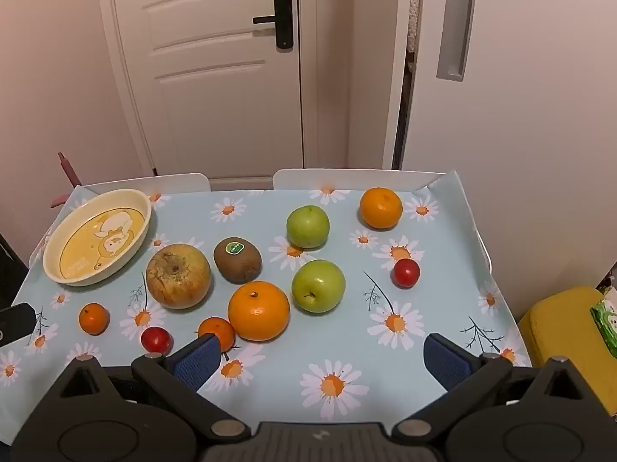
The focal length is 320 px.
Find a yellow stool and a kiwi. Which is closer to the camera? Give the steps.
Yellow stool: at (579, 348), depth: about 61.6 cm
Kiwi: at (237, 260), depth: about 34.4 cm
Comparison: 34.4 < 61.6
Closer: kiwi
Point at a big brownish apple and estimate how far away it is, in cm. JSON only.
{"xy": [178, 276], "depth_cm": 30.1}
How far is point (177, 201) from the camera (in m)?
0.47
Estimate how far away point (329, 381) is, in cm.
28.5
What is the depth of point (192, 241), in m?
0.41
